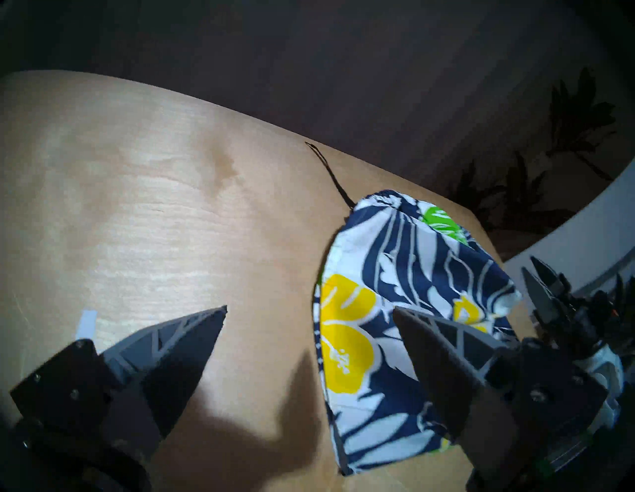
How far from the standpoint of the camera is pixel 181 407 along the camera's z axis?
7.4 centimetres

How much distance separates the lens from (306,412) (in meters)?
0.18

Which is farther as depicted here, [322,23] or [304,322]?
[322,23]

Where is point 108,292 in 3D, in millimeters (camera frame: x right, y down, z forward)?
(-153, 35, 158)

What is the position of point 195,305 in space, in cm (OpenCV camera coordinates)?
(-9.6, 4.9, 18.8)

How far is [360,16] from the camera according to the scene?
2.171ft

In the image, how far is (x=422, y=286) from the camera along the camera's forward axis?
27.2cm

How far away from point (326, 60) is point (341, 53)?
0.06 metres

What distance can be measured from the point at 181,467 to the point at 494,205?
144.3 cm

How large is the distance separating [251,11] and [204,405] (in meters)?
0.95

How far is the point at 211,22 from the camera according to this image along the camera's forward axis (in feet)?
2.01

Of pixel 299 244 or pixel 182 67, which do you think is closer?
pixel 299 244

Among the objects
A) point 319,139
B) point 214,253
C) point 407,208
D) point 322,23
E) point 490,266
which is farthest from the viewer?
point 319,139

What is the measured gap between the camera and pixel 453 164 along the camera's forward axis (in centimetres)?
123.2

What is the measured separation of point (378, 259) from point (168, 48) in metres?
0.93

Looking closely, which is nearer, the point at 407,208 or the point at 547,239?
the point at 407,208

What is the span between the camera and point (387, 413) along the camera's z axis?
0.681ft

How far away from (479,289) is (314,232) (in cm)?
21.4

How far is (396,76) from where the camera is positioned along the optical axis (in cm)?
84.5

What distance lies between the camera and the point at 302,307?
0.24m

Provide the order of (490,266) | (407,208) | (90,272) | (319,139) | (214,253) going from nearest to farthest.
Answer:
1. (90,272)
2. (214,253)
3. (490,266)
4. (407,208)
5. (319,139)

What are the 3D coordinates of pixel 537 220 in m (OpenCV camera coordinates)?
(1.046, -0.115, 0.973)

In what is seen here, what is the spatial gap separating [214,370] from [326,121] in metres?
1.02
